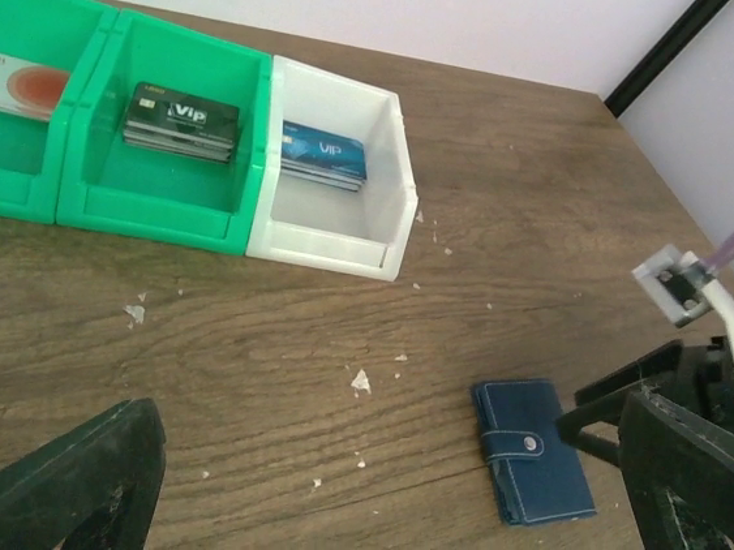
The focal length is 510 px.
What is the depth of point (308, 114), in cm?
48.9
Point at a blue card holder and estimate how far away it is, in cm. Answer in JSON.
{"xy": [541, 485], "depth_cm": 36.1}
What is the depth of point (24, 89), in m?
0.406
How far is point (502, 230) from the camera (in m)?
0.558
